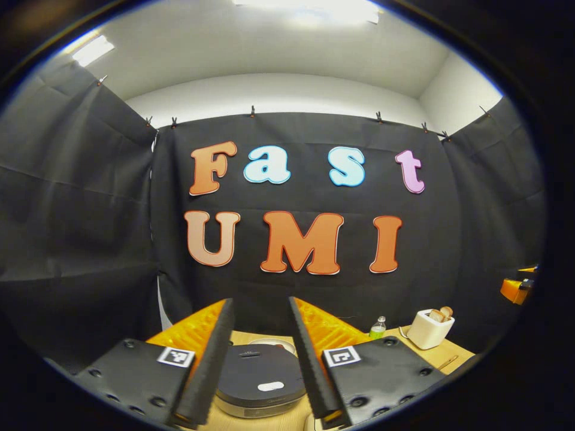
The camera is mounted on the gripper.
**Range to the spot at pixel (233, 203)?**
About 937 millimetres

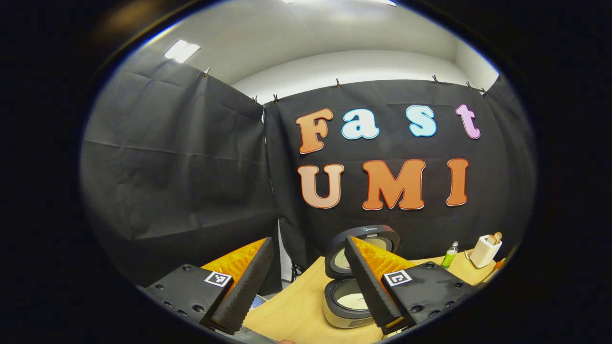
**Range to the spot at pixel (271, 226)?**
About 1072 millimetres

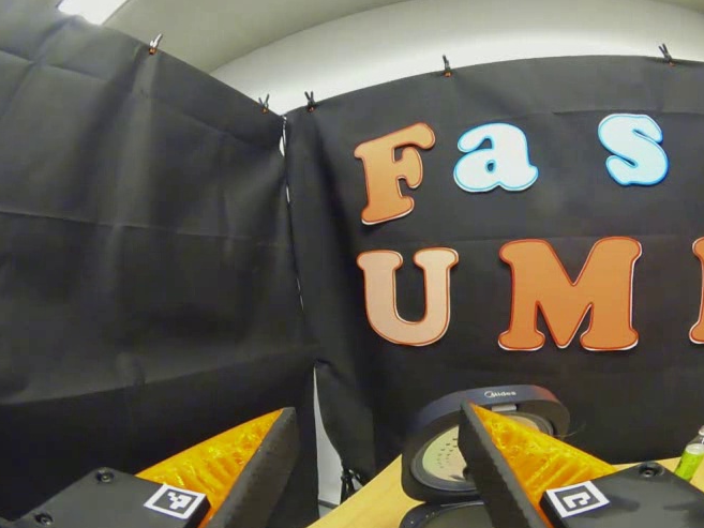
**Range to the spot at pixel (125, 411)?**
About 561 millimetres

